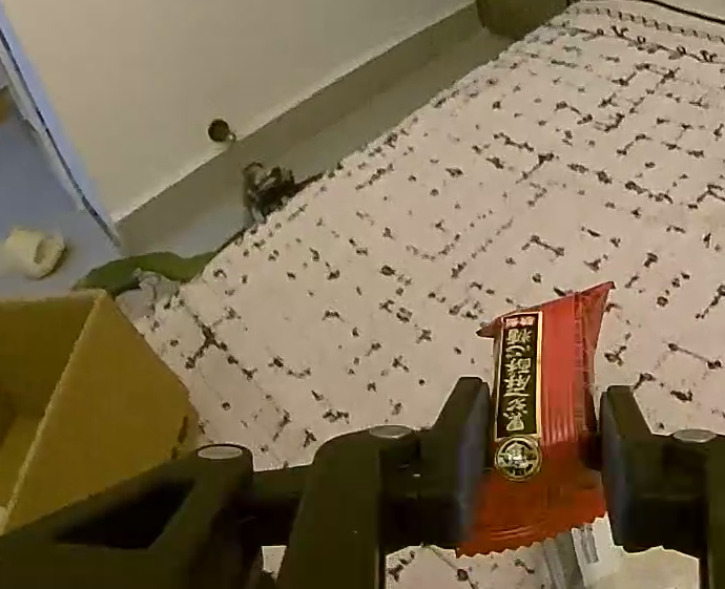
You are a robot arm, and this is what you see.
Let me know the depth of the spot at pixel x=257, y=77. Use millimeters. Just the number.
1445
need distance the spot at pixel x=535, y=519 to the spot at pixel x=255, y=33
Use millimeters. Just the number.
1392
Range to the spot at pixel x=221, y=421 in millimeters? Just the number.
408
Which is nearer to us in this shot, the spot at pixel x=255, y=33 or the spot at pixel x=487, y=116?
spot at pixel x=487, y=116
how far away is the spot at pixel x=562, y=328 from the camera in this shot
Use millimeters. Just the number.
140
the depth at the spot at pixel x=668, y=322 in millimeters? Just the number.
338
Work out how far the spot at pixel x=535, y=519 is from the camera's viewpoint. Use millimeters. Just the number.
128
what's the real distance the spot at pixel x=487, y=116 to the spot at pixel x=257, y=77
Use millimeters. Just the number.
1025
